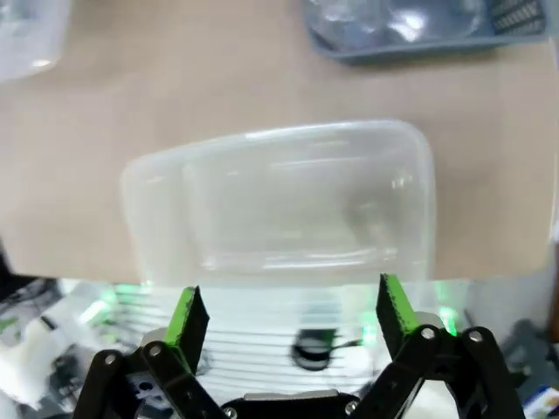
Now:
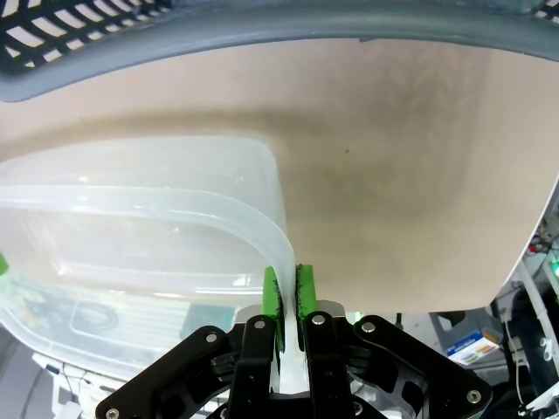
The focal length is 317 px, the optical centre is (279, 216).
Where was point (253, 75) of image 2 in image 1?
[383, 102]
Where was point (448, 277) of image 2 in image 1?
[509, 232]
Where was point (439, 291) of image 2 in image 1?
[506, 246]
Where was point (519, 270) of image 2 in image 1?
out of view
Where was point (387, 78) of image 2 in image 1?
[446, 99]
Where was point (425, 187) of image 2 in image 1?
[479, 160]
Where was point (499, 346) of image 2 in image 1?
out of view
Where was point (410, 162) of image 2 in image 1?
[467, 145]
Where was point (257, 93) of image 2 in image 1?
[385, 112]
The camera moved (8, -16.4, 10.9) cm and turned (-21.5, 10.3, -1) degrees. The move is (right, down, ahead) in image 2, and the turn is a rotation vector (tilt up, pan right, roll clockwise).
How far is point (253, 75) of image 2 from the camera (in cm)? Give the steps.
Match in image 1: (383, 102)
Lens distortion: too large to triangulate
Depth by eye ≈ 17.1 cm
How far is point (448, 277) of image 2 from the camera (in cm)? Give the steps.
Match in image 1: (509, 232)
Lens distortion: too large to triangulate
Depth by eye ≈ 25.9 cm
